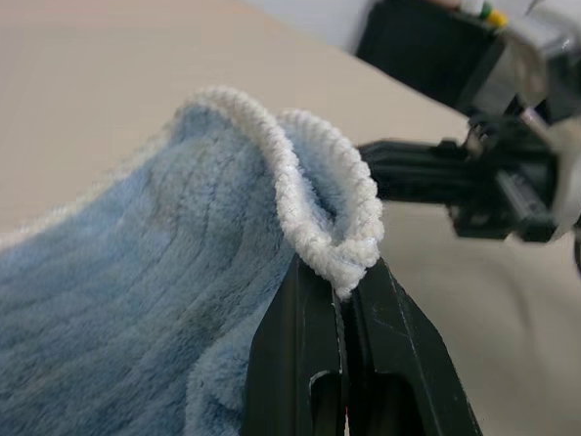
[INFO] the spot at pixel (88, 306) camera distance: 0.123 metres
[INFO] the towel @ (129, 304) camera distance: 0.122 metres
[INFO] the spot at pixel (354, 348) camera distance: 0.065 metres
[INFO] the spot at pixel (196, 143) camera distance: 0.122 metres
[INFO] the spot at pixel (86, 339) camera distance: 0.115 metres
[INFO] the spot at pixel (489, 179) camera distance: 0.179 metres
